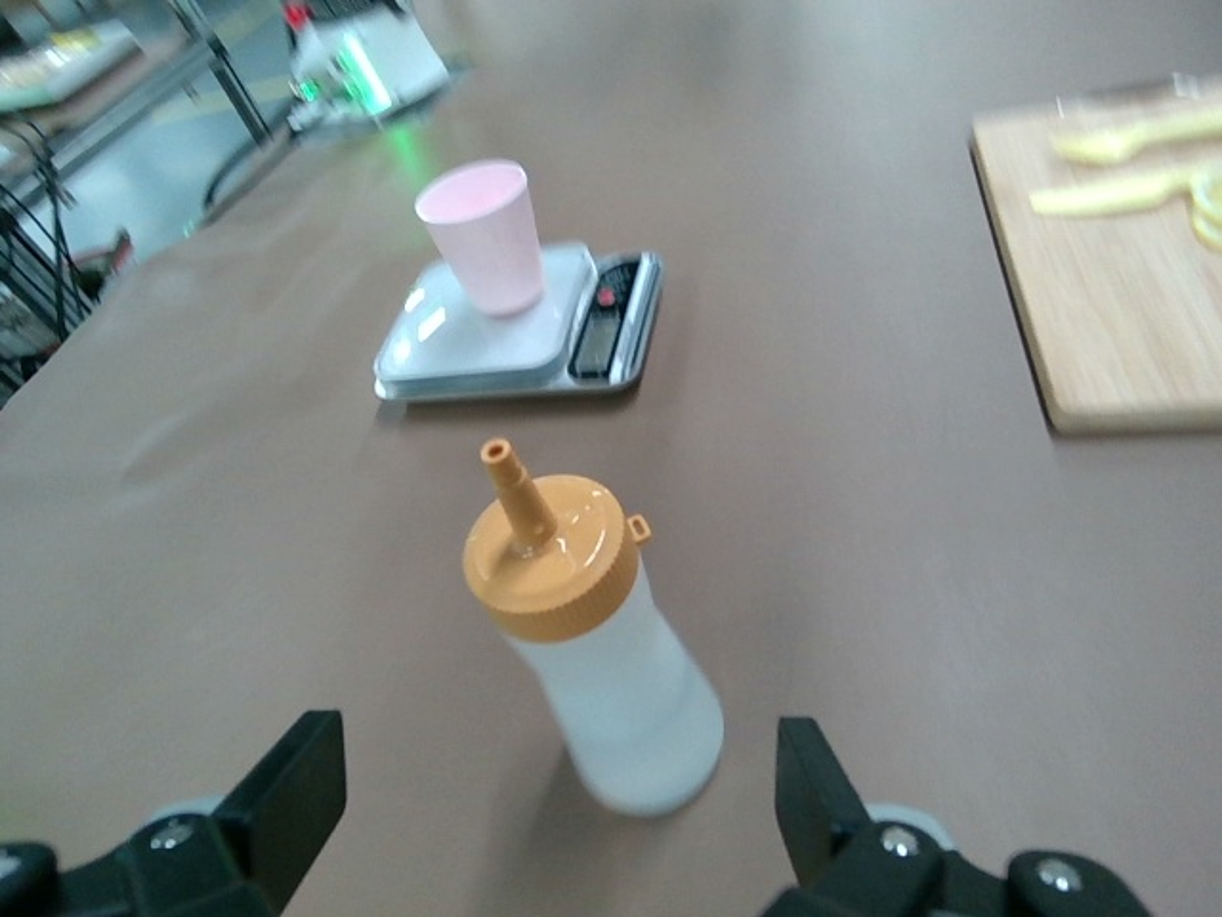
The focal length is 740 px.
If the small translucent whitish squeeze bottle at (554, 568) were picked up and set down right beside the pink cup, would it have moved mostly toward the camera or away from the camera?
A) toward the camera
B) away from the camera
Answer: B
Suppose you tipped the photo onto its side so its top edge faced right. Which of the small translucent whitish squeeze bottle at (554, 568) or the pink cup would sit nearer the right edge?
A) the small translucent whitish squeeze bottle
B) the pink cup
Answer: B
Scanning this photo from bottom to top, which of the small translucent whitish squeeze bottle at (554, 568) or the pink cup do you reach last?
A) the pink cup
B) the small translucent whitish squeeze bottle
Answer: A
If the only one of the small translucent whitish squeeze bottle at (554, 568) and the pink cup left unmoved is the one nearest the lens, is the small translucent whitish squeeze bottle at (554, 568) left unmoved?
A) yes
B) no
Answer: A
